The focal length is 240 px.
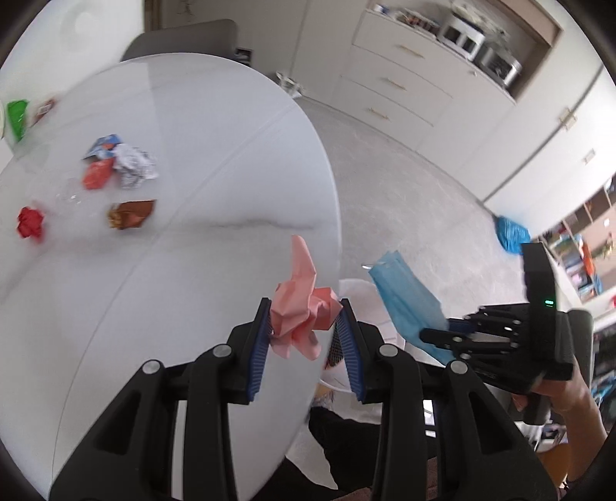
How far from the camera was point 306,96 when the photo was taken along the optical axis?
5.545 feet

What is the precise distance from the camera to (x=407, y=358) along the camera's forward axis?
0.07m

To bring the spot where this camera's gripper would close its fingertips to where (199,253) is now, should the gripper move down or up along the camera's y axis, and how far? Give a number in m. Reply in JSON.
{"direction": "up", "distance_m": 0.033}

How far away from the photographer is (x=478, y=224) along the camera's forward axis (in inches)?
61.37

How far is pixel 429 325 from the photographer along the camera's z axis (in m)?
0.22

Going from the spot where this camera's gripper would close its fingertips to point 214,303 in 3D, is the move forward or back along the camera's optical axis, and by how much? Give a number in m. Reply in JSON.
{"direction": "forward", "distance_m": 0.102}

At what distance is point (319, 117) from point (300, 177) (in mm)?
1606

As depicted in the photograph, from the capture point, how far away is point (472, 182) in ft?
5.16

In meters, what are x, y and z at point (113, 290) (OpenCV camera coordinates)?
(-0.220, 0.045, 0.206)

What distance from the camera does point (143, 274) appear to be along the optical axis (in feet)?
0.73

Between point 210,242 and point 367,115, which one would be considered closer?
point 210,242

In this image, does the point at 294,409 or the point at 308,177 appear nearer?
the point at 294,409

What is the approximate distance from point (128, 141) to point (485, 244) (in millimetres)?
2133

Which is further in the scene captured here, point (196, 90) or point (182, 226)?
point (196, 90)

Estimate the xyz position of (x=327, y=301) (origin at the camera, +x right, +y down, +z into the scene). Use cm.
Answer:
(1.2, 2.5, 11.6)

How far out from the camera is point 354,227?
1253 millimetres

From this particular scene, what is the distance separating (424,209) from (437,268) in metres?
0.43

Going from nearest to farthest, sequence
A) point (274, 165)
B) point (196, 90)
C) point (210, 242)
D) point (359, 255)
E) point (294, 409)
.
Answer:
point (294, 409), point (210, 242), point (274, 165), point (196, 90), point (359, 255)

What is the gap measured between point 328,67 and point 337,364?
1878mm

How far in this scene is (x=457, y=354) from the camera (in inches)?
6.34

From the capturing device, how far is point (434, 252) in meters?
1.31

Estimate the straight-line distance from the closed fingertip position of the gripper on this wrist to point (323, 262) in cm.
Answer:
15.2

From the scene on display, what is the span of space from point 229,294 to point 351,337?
0.18 m

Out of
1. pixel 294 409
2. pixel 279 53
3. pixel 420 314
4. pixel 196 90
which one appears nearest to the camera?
pixel 294 409

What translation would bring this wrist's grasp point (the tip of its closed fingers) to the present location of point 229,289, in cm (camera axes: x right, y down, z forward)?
(-7.9, 0.5, 11.2)

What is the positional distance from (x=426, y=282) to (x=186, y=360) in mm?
1296

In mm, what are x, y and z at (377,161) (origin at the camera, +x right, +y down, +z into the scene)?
(521, -635, 1540)
